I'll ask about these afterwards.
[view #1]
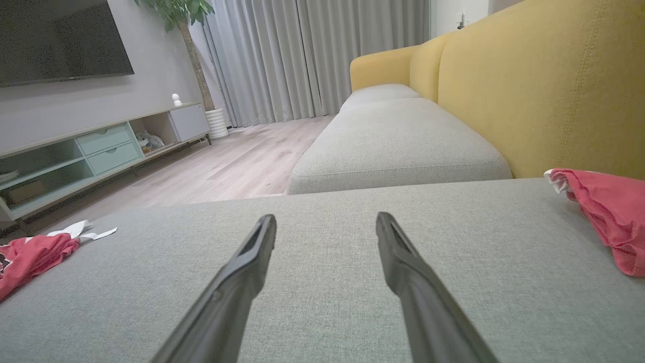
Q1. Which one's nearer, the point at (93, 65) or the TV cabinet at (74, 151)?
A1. the TV cabinet at (74, 151)

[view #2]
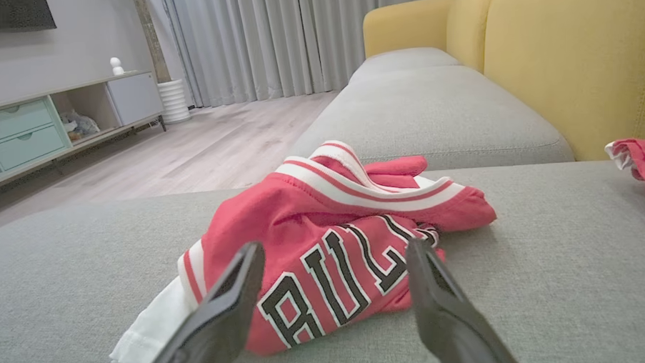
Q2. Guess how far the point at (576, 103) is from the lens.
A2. around 0.66 m

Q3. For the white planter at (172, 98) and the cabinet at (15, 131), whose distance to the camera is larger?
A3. the white planter

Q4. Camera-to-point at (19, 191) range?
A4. around 2.12 m

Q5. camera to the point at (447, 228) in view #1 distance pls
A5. around 0.31 m

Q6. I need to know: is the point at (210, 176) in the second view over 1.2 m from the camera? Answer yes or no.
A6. yes

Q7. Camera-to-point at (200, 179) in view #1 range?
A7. around 1.89 m

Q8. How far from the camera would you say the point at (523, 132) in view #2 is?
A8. around 0.67 m

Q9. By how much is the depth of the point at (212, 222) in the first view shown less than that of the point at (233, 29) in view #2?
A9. 3.40 m

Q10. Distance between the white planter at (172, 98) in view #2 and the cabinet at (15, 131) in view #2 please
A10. around 1.53 m

